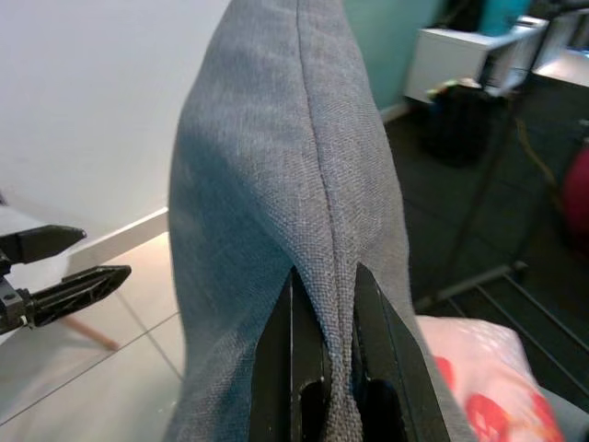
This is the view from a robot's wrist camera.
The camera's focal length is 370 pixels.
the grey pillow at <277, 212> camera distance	95 mm
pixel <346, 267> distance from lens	83 mm
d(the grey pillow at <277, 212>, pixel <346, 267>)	23 mm
